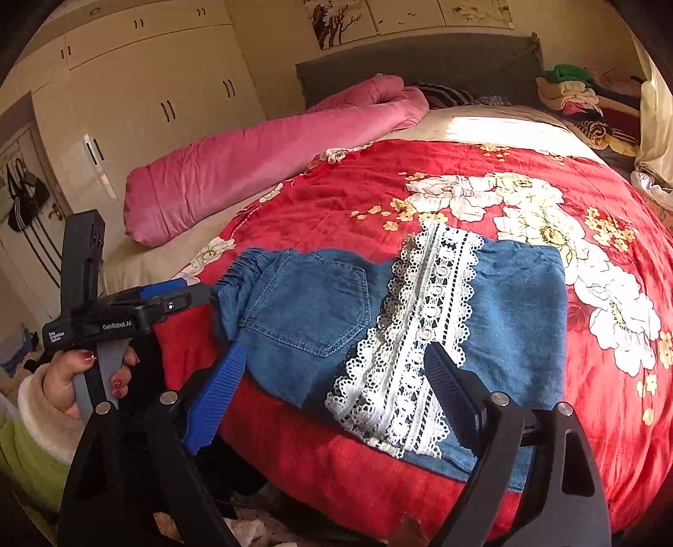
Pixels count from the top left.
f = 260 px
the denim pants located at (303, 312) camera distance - 0.238 meters
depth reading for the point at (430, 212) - 0.355 meters
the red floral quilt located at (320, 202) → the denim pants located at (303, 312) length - 0.277 meters
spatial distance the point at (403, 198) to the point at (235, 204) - 0.489 meters
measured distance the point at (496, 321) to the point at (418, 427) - 0.104 meters
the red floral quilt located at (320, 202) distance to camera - 0.457 meters
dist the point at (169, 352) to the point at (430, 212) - 0.416 meters
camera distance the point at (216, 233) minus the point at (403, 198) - 0.139 meters
